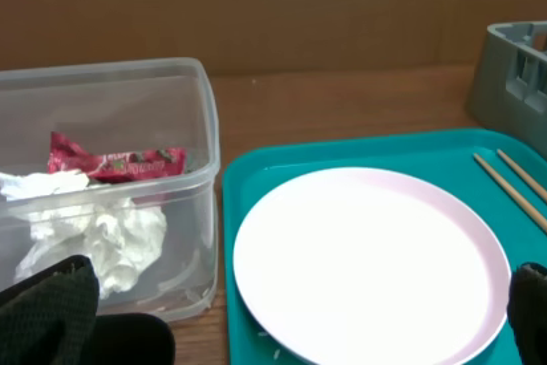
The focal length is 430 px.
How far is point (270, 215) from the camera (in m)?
0.33
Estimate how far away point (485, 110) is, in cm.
49.8
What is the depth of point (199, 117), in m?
0.33
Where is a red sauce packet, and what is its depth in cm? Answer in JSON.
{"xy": [116, 167], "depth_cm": 34.1}
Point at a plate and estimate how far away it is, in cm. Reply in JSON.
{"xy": [373, 270], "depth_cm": 30.2}
